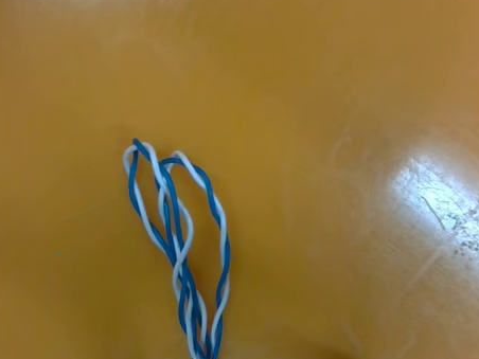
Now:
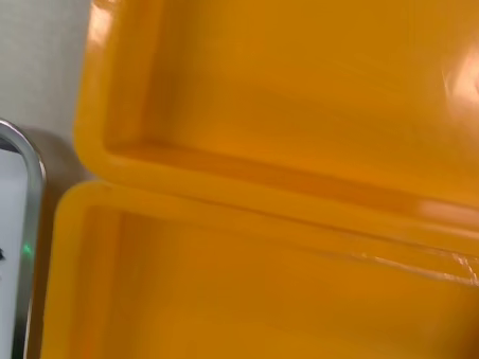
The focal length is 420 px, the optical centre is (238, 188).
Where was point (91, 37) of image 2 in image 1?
out of view
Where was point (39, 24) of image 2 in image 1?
out of view
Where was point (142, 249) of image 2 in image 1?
out of view
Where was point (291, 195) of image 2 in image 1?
out of view
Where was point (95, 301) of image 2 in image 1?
out of view
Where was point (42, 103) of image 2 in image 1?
out of view
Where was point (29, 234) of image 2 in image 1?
out of view
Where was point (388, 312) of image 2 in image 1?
out of view
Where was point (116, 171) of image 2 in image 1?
out of view
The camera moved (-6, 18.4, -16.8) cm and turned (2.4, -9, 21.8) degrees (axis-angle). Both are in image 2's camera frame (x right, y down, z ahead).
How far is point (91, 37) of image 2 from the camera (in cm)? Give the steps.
In image 1: out of view, so can't triangulate
Depth by eye ≈ 21.6 cm
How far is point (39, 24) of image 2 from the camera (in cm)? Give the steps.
In image 1: out of view, so can't triangulate
Depth by eye ≈ 28.4 cm
